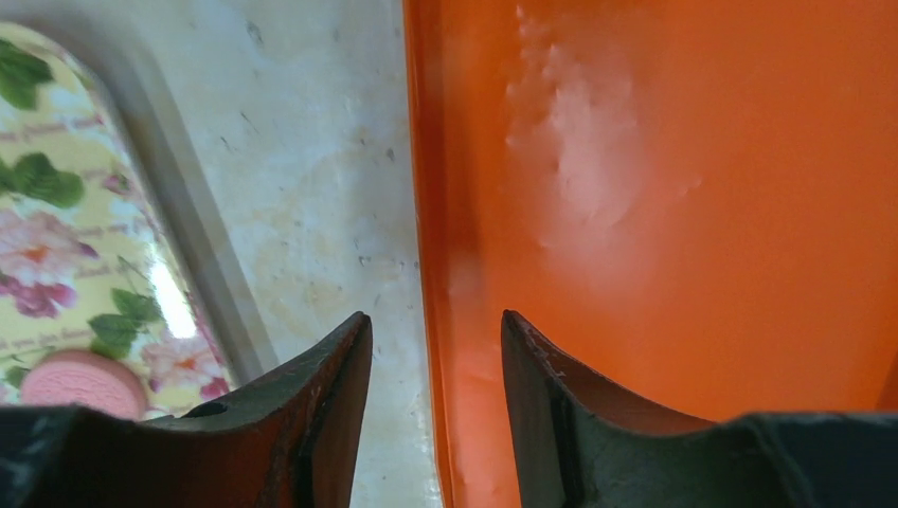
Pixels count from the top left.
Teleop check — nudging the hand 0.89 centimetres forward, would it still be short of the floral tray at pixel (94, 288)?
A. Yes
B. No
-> A
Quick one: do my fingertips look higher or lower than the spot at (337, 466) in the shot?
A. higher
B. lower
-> A
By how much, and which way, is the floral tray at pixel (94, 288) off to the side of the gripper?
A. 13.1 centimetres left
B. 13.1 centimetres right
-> A
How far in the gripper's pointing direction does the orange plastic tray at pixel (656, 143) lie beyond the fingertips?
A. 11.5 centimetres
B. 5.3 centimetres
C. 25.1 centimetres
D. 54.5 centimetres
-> B
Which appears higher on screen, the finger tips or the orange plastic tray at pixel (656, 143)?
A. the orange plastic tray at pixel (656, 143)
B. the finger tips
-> A
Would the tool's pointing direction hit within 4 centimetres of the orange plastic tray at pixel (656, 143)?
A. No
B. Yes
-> A
